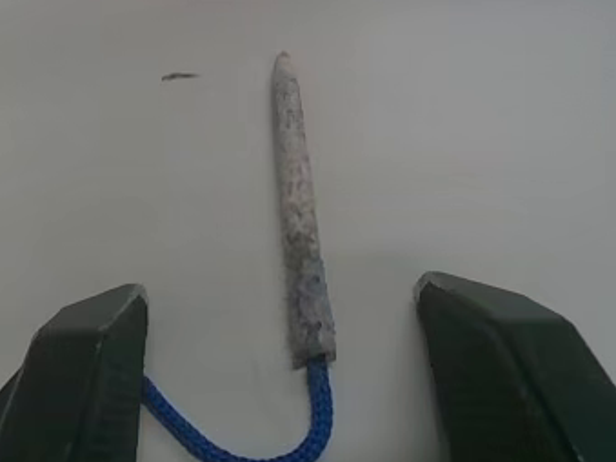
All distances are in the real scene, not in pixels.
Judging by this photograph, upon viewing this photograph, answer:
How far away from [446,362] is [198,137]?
0.182 ft

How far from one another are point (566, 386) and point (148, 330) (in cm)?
5.4

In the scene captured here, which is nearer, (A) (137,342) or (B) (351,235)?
(A) (137,342)

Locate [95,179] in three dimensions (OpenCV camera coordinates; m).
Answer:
(-0.034, -0.008, 0.112)

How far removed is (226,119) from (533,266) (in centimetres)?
5.3

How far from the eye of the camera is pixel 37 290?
102mm

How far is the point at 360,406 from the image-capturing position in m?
0.096

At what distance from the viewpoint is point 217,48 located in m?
0.127

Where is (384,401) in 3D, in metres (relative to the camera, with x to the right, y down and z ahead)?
(0.010, 0.022, 0.096)

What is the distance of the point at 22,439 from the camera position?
0.061 meters

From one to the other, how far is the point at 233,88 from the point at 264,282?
0.037 meters

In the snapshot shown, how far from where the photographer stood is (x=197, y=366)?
0.098 m

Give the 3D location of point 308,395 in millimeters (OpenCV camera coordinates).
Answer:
(0, 22, 96)

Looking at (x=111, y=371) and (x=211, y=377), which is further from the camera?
(x=211, y=377)

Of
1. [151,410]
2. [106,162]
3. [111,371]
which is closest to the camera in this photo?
[111,371]

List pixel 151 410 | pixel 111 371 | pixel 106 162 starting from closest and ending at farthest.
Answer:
1. pixel 111 371
2. pixel 151 410
3. pixel 106 162

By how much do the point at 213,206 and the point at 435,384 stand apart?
4.2 cm

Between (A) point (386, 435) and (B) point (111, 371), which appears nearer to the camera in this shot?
(B) point (111, 371)

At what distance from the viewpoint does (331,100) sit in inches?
4.77

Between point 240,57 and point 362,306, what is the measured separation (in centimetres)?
5.1

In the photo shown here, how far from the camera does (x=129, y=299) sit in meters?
0.086

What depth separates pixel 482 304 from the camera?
81mm

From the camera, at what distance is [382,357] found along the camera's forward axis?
0.099m
